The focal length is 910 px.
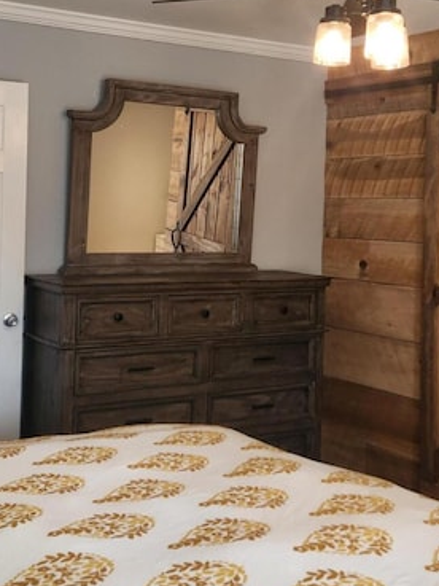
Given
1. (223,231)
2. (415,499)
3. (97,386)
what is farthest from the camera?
(223,231)

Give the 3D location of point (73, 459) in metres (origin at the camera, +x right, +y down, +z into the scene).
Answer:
(-0.38, 0.43, 2.41)

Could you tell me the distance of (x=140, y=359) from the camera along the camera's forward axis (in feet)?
13.3

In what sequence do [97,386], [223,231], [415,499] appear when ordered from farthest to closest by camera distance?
1. [223,231]
2. [97,386]
3. [415,499]

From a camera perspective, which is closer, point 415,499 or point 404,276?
point 415,499

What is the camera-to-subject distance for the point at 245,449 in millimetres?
2627

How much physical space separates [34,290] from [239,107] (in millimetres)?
1477

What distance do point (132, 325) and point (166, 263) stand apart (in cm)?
56

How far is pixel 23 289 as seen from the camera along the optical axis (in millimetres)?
4094

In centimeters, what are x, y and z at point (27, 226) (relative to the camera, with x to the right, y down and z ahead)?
(-89, -31, 419)

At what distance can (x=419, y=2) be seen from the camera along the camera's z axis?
3.79 m

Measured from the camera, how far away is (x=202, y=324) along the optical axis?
4.21 meters

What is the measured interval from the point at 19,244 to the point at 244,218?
1236 mm

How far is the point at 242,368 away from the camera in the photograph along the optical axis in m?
4.33

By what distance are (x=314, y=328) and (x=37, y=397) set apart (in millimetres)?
1383

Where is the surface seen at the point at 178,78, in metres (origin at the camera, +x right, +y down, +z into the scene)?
(-0.21, -1.08, 4.53)

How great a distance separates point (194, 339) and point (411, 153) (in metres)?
1.45

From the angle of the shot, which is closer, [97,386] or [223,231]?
[97,386]

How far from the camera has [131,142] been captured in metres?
4.38

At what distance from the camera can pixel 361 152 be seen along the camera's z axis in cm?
485

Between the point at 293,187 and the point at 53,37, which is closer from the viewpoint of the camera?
the point at 53,37

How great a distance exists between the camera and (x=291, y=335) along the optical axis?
447cm

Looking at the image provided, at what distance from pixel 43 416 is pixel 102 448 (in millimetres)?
1626
